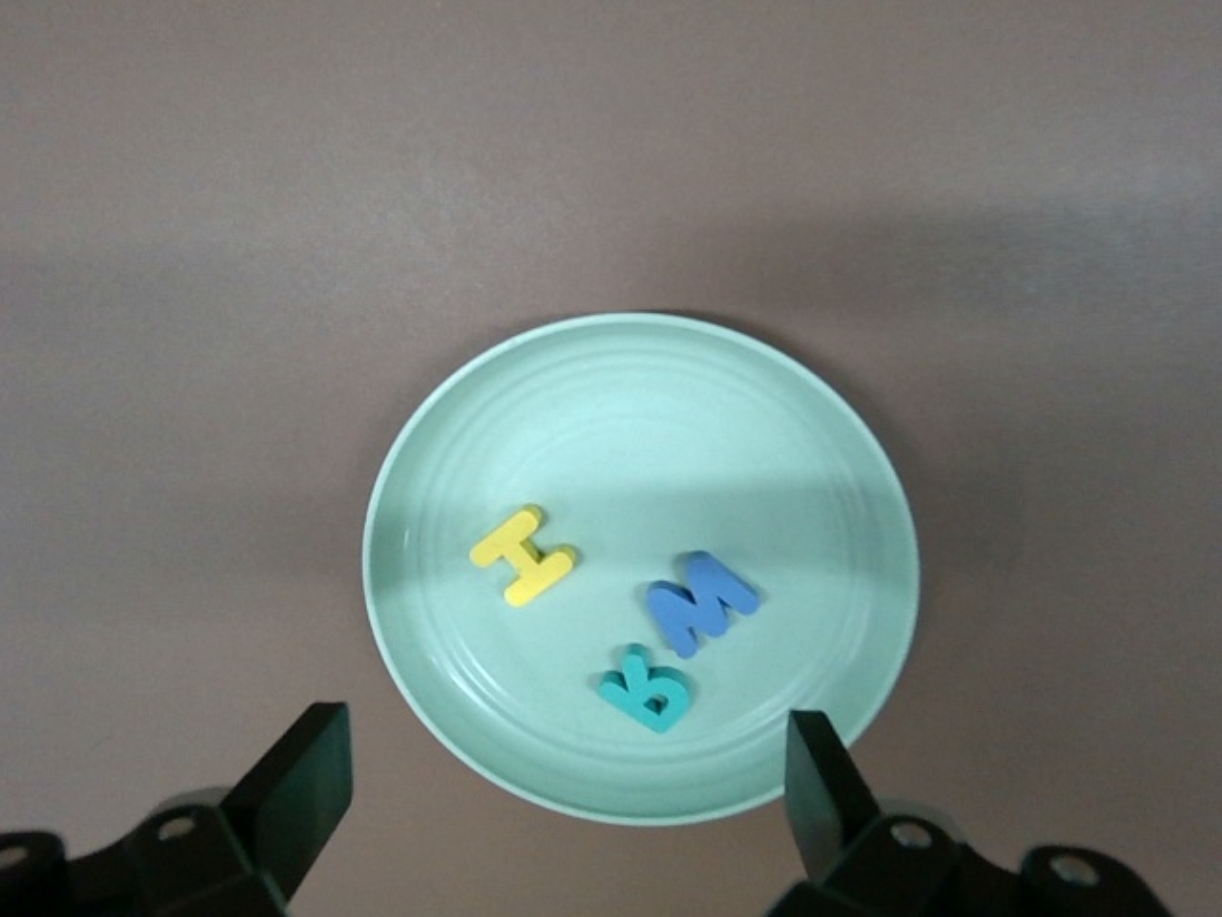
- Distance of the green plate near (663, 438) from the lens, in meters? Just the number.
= 0.271
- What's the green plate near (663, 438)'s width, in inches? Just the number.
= 7.8
